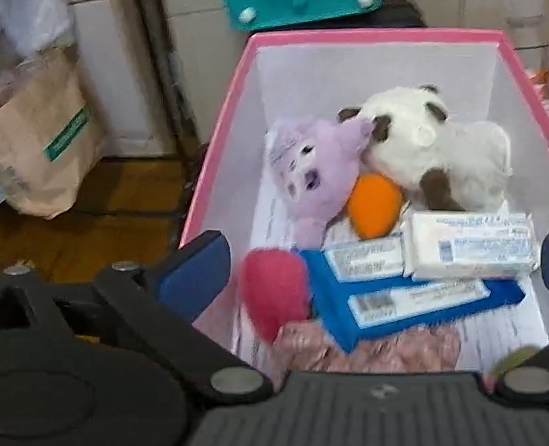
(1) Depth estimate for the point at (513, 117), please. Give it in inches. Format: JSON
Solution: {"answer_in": 12.9}
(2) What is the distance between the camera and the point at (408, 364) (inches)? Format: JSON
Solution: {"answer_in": 10.3}
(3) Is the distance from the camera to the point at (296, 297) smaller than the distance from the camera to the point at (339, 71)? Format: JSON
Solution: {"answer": true}
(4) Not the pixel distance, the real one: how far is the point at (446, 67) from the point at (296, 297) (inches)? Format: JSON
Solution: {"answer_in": 8.8}
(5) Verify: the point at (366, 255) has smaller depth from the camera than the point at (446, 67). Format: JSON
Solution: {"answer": true}
